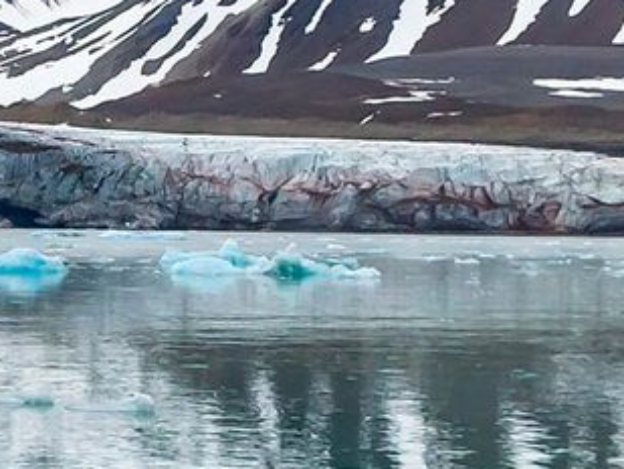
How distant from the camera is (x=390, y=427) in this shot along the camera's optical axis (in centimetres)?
1568

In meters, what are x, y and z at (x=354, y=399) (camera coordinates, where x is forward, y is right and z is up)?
(17.53, 0.23, -0.97)

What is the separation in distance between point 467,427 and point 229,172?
49.4 m

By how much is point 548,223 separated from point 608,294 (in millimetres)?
33431

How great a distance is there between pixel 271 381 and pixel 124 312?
8.86 meters

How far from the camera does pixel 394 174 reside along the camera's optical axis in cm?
6639

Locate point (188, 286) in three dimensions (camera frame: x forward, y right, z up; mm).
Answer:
(34147, -1427, -597)

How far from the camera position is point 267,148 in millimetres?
65642

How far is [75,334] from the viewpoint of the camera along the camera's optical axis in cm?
2379

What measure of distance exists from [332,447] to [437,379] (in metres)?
4.77

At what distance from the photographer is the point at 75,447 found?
566 inches

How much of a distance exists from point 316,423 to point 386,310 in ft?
42.2

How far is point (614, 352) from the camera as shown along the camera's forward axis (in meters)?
22.6

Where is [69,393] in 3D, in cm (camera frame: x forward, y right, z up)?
(1766, -145, -96)

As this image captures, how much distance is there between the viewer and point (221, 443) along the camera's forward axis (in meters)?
14.7

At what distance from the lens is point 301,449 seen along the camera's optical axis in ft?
47.6

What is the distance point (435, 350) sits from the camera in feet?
73.2
